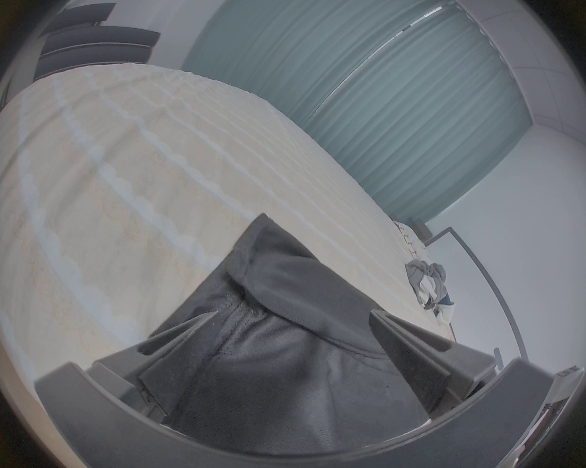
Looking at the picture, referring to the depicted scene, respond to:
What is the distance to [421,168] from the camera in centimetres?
127.0

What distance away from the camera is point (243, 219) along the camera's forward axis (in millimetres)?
178

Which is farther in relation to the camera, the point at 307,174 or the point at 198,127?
the point at 307,174

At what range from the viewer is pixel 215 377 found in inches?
2.69

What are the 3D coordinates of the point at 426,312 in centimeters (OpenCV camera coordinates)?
(54.3, 31.8, 50.1)

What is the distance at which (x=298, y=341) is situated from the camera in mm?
114

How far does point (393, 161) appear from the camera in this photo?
1.318 meters

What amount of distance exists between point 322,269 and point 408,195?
1801 mm

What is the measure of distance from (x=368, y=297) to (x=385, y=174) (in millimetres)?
1587

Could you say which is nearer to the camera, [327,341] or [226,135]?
[327,341]

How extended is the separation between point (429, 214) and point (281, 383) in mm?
2139

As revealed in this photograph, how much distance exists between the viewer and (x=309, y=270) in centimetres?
16.8

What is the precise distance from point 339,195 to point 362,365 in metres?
0.472

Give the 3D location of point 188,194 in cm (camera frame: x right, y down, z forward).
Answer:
(-10.6, -4.0, 14.5)

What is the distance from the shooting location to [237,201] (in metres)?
0.187

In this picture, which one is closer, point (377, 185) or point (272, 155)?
point (272, 155)

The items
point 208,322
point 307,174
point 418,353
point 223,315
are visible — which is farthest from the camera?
point 307,174

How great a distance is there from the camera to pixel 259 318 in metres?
0.111

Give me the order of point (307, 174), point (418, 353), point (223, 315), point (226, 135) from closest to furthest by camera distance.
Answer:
point (418, 353) < point (223, 315) < point (226, 135) < point (307, 174)

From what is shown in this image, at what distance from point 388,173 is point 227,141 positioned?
1.619 m

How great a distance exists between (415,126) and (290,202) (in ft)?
5.435

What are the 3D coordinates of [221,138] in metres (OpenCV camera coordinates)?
(-0.125, -0.169, 0.246)

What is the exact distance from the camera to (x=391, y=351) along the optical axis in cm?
6.0
